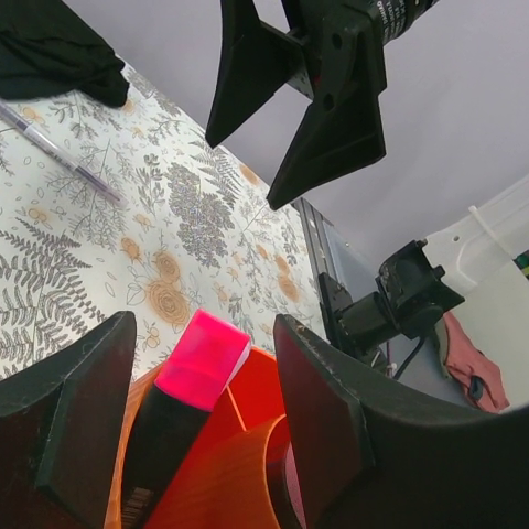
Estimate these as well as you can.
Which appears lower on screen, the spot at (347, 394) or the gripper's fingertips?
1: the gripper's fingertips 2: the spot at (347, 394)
2

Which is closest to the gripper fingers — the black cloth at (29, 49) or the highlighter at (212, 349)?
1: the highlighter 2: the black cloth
1

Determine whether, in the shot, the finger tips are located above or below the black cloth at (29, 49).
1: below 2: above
1

